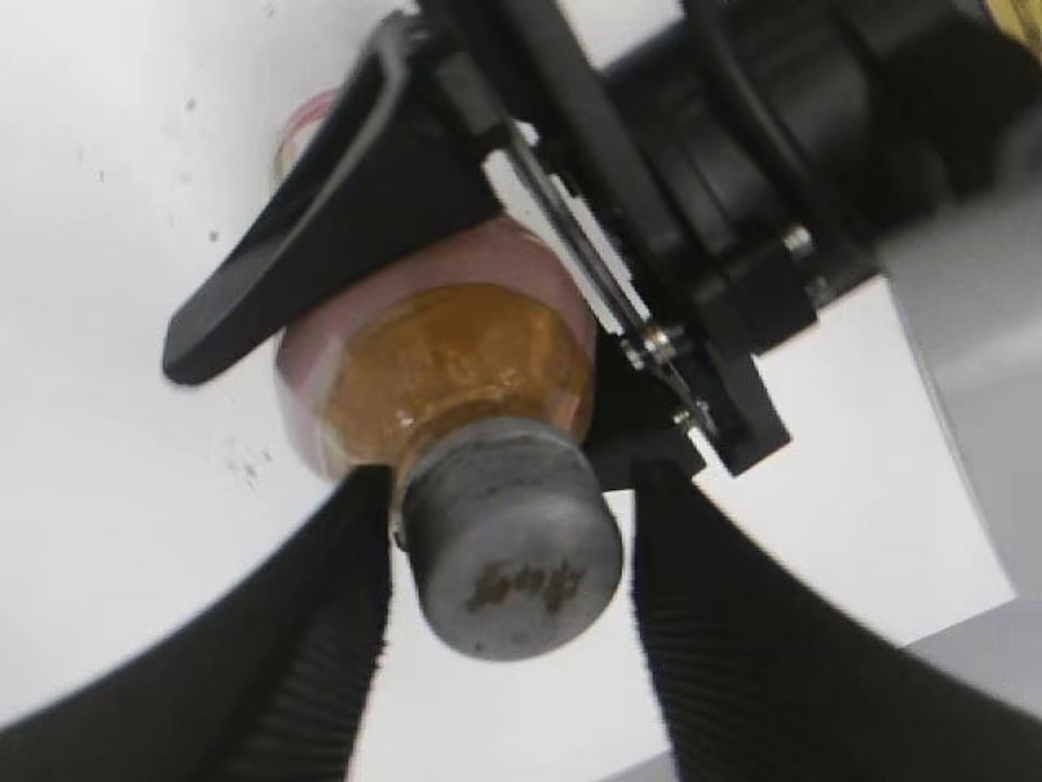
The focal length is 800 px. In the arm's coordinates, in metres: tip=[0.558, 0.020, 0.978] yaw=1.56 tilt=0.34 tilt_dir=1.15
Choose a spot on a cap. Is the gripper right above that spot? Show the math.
Cap: pixel (508, 546)
Spot straight below the gripper: (517, 528)
Offset right in the image ≈ -0.005 m
Offset up in the image ≈ 0.009 m (measured in the arm's xy plane; from this camera angle, the point appears below the landing spot)
Image right, in the arm's axes = (cos(yaw), sin(yaw)) = (cos(1.56), sin(1.56)) = (0.011, 1.000)
Image up, in the arm's axes = (-sin(yaw), cos(yaw)) = (-1.000, 0.011)
Move = offset right * image right + offset up * image up = -0.005 * (0.011, 1.000) + 0.009 * (-1.000, 0.011) = (-0.009, -0.005) m
Goal = tip + move = (0.558, 0.020) + (-0.009, -0.005) = (0.549, 0.015) m
Distance to move = sqrt((-0.009)^2 + (-0.005)^2) = 0.010 m
Lined up (within 0.02 m)? 0.010 < 0.02, so yes
